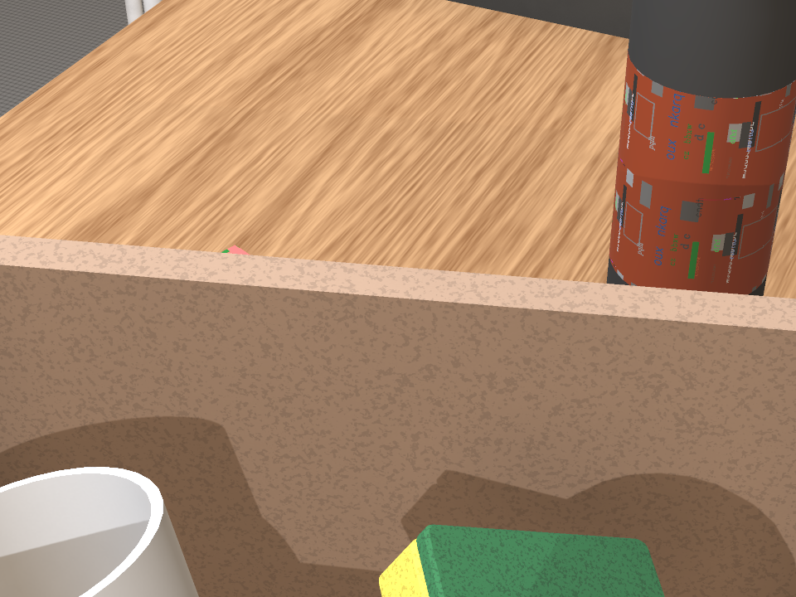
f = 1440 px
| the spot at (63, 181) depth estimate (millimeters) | 832 |
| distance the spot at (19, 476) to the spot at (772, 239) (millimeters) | 376 |
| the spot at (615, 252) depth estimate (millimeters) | 685 |
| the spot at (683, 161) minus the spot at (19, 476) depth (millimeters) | 175 |
